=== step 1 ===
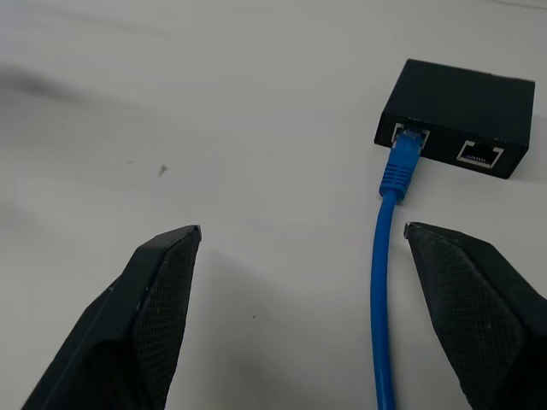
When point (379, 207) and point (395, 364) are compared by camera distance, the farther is point (379, 207).
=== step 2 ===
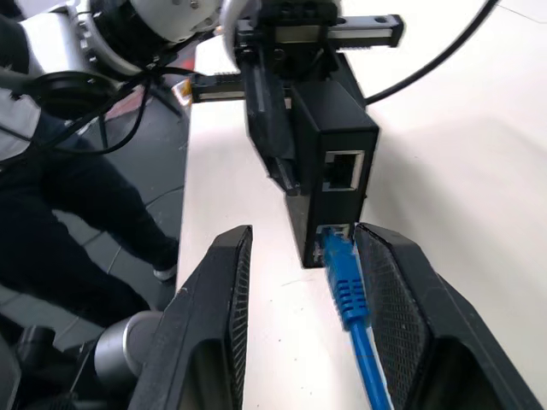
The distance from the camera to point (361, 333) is ten centimetres.
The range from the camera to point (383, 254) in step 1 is twelve centimetres.
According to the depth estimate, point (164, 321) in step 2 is six centimetres from the camera.
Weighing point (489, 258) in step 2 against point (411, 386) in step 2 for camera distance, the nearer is point (411, 386) in step 2.
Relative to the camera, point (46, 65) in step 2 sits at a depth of twenty-four centimetres.
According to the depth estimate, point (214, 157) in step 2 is thirty-four centimetres from the camera.
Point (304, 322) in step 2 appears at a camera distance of twenty centimetres.
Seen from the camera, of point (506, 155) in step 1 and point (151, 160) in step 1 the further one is point (151, 160) in step 1.
